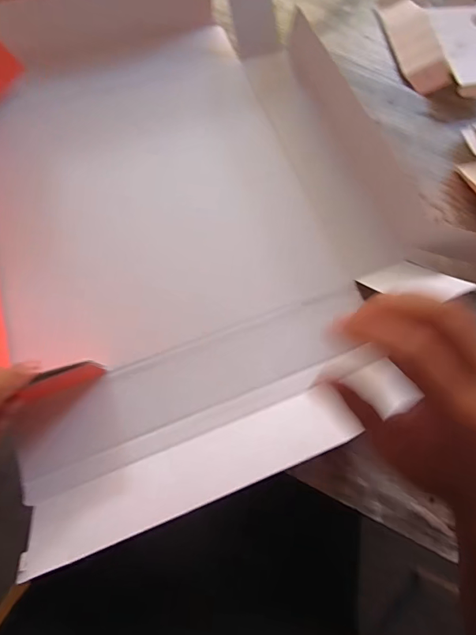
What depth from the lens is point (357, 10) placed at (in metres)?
0.550

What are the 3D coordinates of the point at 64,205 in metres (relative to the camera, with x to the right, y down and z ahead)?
(-0.198, -0.130, 0.440)

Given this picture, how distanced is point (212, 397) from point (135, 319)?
11.7 centimetres

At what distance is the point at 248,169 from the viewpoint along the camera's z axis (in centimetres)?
48.2

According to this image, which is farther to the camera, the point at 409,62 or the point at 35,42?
the point at 409,62

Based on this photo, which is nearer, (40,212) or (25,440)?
(25,440)

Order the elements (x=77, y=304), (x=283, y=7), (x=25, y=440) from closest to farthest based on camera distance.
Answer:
(x=25, y=440), (x=77, y=304), (x=283, y=7)

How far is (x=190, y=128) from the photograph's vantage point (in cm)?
48.3

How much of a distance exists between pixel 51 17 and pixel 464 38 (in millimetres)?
526

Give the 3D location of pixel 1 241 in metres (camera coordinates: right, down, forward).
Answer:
(-0.249, -0.082, 0.410)

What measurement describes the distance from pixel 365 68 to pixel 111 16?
34.0cm

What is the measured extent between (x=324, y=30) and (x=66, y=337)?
53.2 centimetres

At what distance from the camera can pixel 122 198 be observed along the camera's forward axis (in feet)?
1.516

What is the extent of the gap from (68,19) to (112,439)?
19.69 inches

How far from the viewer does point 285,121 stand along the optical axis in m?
0.492

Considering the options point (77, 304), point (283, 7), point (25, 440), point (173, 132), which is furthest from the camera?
point (283, 7)

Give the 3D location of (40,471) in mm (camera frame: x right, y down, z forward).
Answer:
(-177, 134, 366)

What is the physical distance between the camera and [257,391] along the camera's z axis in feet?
1.300

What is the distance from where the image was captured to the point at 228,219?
0.473 meters

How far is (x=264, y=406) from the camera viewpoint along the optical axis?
0.390m

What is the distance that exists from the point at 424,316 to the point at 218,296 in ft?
0.845

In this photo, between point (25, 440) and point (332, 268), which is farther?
point (332, 268)

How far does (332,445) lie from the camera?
0.333 m
